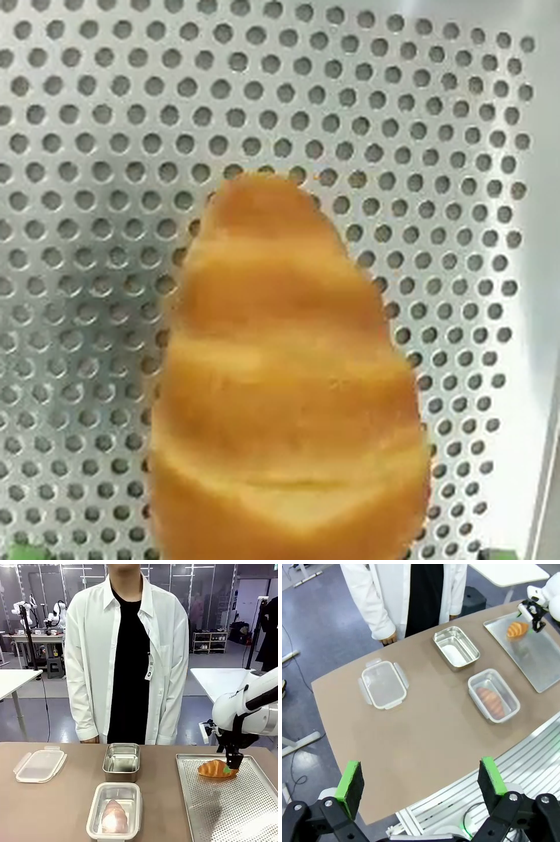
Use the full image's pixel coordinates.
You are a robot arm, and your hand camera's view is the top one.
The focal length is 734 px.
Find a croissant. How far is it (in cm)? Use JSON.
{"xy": [286, 445], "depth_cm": 15.0}
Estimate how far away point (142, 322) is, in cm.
18.3
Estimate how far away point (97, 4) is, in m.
0.161
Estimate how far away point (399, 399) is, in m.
0.160
